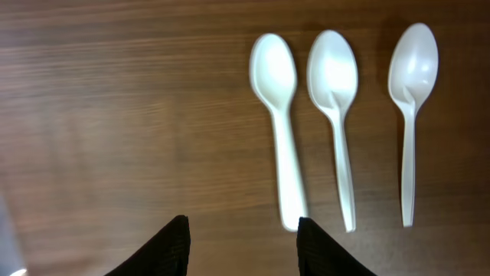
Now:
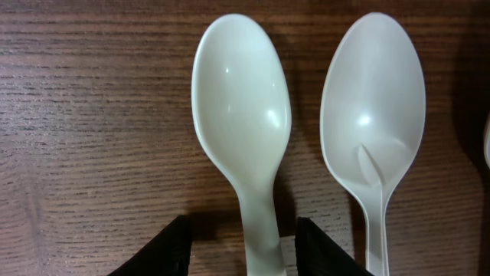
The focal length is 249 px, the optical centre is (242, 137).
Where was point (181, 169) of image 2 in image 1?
[245, 105]
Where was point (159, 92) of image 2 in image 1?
[236, 69]
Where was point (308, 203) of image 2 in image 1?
[307, 123]
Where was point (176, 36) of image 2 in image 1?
[244, 42]
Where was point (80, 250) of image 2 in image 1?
[196, 146]
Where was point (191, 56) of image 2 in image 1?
[250, 51]
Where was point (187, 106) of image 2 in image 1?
[248, 75]
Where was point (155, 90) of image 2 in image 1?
[234, 68]
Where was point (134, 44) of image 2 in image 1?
[225, 47]
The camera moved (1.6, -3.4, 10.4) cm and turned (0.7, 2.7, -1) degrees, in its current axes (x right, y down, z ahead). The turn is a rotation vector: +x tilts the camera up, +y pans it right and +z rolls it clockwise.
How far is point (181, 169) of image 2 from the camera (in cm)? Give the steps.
In image 1: (245, 105)
Lens distortion: small
Corrected for the turn = (245, 105) rotated by (-0.7, -2.7, 1) degrees = (234, 108)
Parallax in y = 108 − 169 = -61 px
Pixels from centre = 108 − 137 = -29 px
Depth = (focal length × move down − pixels from centre × move ahead) ÷ parallax = (249 × (-3.4) − (-29) × 10.4) ÷ (-61) = (-846.6 − (-301.6)) ÷ (-61) = -545 ÷ (-61) = 8.9 cm
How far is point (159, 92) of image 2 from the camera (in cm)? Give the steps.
In image 1: (236, 69)
Lens distortion: small
Corrected for the turn = (236, 69) rotated by (-0.7, -2.7, 1) degrees = (225, 72)
Parallax in x = 225 − 159 = 66 px
Pixels from centre = 225 − 242 = -17 px
Depth = (focal length × move right − pixels from centre × move ahead) ÷ parallax = (249 × 1.6 − (-17) × 10.4) ÷ 66 = (398.4 − (-176.8)) ÷ 66 = 575.2 ÷ 66 = 8.7 cm
